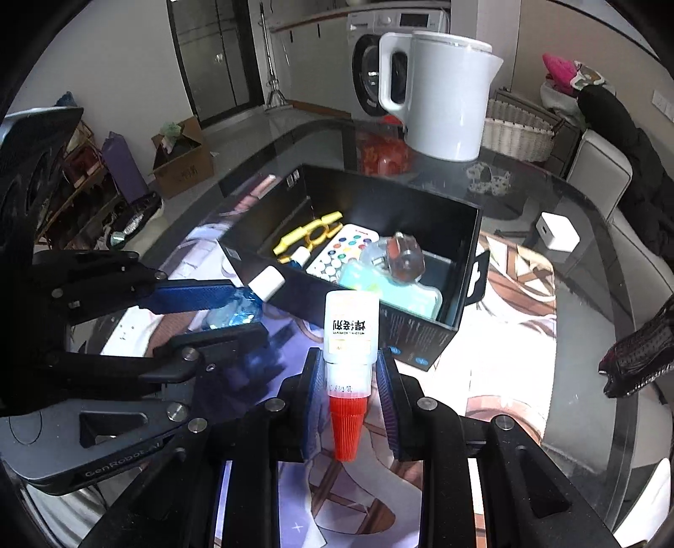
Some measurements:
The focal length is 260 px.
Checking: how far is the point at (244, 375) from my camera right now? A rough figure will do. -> 7 inches
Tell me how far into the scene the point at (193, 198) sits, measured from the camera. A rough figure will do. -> 45 inches
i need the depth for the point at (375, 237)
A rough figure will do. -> 10 inches
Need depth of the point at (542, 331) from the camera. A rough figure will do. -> 8 inches
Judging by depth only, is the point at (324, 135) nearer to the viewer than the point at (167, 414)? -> No
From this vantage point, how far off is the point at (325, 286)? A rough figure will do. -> 6 inches
